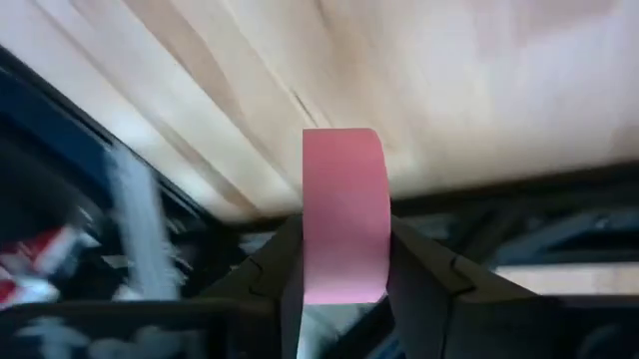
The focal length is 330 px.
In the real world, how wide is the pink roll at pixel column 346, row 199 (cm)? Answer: Around 2.4cm, I'd say.
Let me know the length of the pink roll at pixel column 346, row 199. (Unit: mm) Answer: That's around 54mm.
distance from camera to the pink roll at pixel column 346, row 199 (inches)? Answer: It's roughly 3.6in from the lens.
